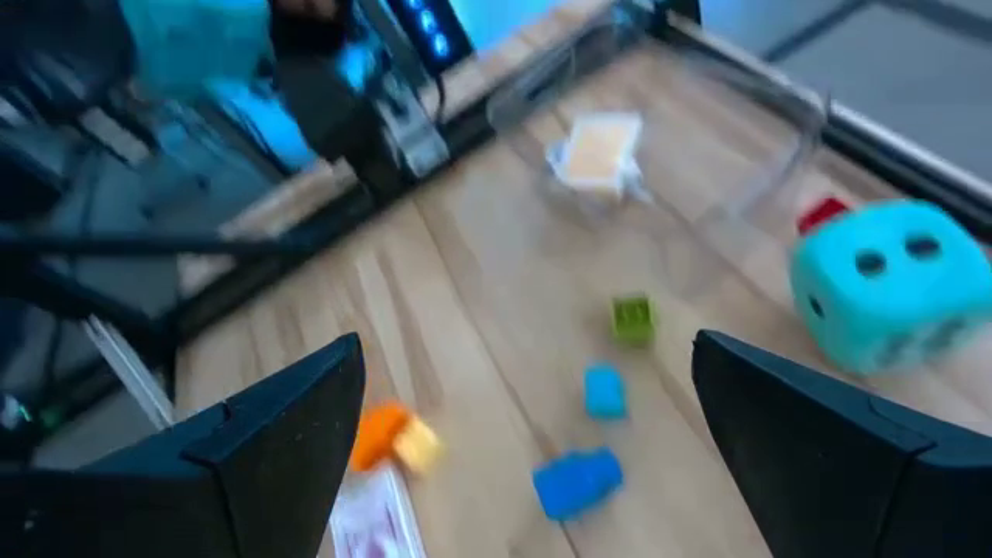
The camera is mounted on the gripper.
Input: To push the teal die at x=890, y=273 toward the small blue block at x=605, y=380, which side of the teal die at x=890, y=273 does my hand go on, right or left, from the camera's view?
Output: right
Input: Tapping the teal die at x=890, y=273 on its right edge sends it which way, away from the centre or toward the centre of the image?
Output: toward the centre
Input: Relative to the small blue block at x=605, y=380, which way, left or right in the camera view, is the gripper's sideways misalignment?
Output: left
